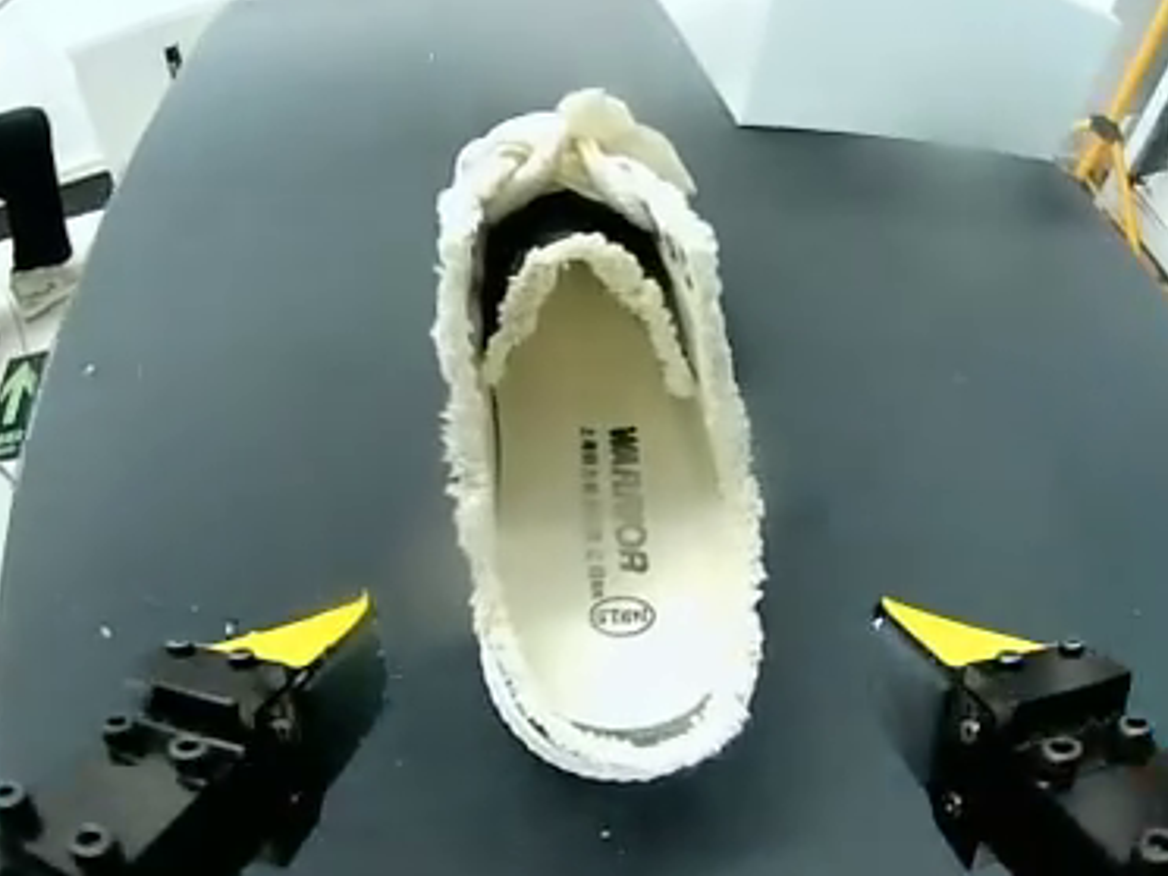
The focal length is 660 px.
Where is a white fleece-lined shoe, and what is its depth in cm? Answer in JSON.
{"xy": [598, 419], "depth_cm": 21.4}
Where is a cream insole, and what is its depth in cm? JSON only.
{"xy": [623, 585], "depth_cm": 17.7}
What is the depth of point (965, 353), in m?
0.289
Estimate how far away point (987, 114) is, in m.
0.400
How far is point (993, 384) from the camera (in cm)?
27.9
